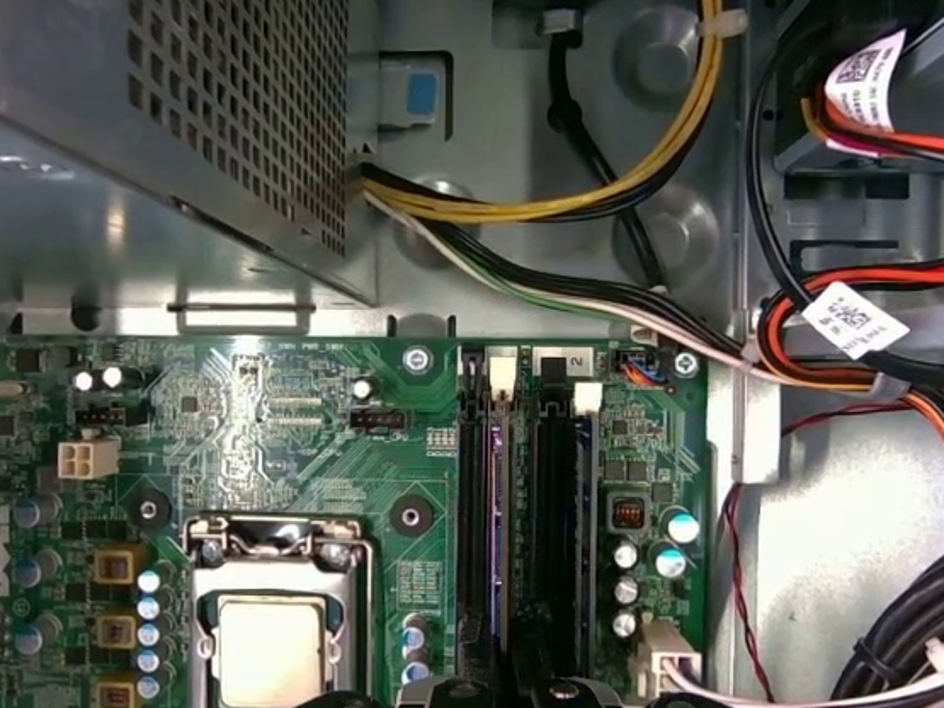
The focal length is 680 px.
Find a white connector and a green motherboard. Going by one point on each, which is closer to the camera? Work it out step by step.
White connector: pixel (662, 644), depth ≈ 16.4 cm
Green motherboard: pixel (182, 536), depth ≈ 19.0 cm
Depths: 16.4 < 19.0
Answer: white connector
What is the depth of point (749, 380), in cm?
18.5
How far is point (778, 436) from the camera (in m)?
0.186
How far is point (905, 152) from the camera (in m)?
0.118
